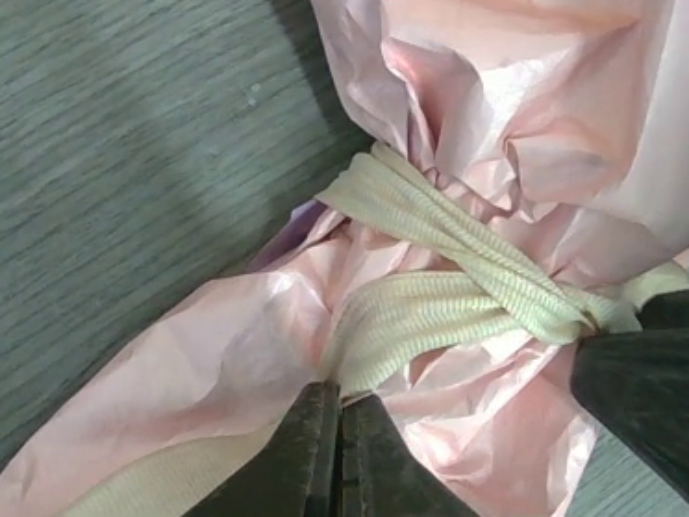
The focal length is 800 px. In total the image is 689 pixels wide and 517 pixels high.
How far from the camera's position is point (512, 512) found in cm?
15.1

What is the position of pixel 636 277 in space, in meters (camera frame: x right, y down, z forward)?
(0.052, 0.003, 0.142)

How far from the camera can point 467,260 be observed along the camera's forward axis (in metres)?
0.135

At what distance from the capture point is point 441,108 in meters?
0.132

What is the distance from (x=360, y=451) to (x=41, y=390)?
0.262 feet

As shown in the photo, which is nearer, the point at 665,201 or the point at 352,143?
the point at 665,201

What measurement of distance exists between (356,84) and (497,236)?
35 millimetres

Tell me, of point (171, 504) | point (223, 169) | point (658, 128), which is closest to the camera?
point (658, 128)

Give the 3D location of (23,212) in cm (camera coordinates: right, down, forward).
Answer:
(-6.2, -0.9, 15.5)

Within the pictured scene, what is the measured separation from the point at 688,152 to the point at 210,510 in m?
0.089

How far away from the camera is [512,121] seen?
128 mm

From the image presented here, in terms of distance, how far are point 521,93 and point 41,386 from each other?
0.106m

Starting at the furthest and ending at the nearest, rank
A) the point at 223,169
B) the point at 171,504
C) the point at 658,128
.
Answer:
the point at 223,169 → the point at 171,504 → the point at 658,128

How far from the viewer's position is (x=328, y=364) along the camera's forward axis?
142mm

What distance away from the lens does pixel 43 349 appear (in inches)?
6.20

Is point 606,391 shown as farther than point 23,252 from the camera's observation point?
No

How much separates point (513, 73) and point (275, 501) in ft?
0.240

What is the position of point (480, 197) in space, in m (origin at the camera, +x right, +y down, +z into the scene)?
(0.023, -0.010, 0.135)

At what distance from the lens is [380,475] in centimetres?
9.7

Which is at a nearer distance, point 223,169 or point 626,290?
point 626,290

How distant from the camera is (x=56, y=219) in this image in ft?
0.515

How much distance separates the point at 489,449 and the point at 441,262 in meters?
0.040

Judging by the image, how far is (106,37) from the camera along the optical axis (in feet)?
0.517
